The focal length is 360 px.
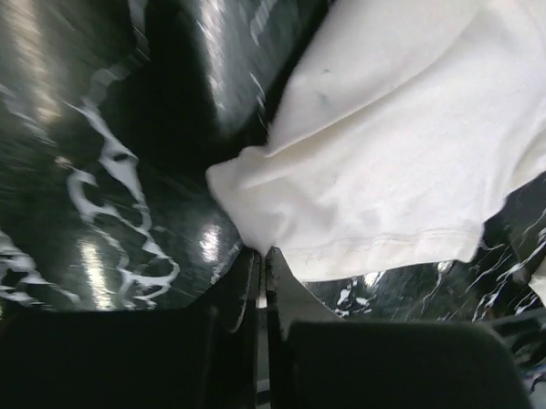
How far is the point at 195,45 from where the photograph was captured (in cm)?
11.6

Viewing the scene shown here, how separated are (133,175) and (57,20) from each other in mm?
55

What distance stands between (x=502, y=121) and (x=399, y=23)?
3.48 inches

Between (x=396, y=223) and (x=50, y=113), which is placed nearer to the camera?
(x=50, y=113)

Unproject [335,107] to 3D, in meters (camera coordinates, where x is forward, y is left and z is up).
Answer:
(0.145, -0.025, 0.039)

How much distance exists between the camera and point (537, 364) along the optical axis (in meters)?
0.448

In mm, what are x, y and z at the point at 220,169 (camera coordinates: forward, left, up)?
(146, 22, 14)

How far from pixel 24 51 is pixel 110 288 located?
107 mm

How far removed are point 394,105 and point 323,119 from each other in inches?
1.31

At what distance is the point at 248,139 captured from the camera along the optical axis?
0.143 meters

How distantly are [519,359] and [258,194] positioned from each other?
43.9 centimetres

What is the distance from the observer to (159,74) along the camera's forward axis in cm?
11.7

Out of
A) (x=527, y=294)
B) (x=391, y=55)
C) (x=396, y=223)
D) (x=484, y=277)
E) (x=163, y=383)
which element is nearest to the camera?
(x=163, y=383)

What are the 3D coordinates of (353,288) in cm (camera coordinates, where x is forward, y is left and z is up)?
(23.2, -5.3, -5.5)

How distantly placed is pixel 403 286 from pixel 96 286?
196mm

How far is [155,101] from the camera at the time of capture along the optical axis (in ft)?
0.401

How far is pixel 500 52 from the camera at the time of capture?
0.153 metres

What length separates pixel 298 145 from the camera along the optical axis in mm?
151

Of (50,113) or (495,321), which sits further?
(495,321)

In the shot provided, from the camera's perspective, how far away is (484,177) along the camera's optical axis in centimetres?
20.0

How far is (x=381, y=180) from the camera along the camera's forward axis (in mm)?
177

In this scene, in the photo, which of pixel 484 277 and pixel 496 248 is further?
pixel 484 277

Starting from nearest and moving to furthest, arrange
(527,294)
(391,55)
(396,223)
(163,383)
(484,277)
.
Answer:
(163,383) < (391,55) < (396,223) < (484,277) < (527,294)
